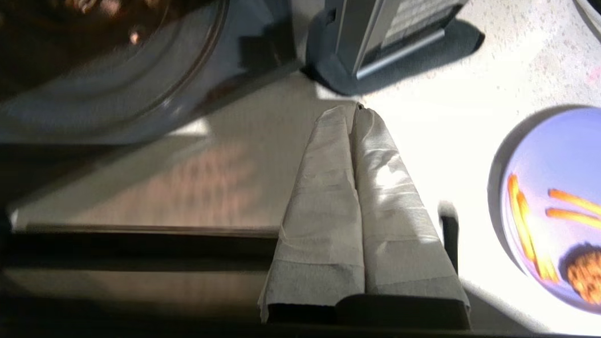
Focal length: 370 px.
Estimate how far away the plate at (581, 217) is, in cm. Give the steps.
True size ~ 18.8 cm
Edges: (581, 108), (581, 309)
Apparent size = 309 - 108 = 201 px
Depth = focal length * true size / apparent size = 370 * 18.8 / 201 = 34.6 cm
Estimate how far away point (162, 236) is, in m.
0.35
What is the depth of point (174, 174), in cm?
35.5
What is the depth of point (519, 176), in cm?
35.0
